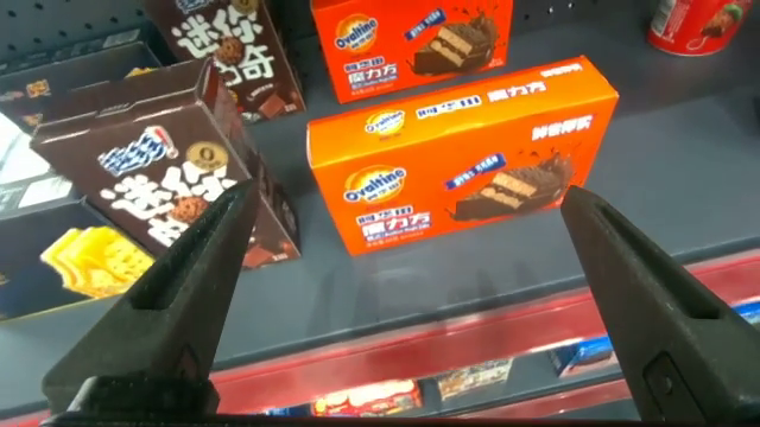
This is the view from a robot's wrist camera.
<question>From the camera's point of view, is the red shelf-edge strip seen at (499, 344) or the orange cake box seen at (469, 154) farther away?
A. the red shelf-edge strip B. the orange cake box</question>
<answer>A.</answer>
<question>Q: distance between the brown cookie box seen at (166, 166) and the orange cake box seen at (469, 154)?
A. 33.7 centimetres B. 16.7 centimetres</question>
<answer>B.</answer>
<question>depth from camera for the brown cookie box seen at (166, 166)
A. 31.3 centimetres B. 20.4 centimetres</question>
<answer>B.</answer>
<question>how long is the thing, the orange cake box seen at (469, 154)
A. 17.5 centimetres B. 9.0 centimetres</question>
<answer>A.</answer>
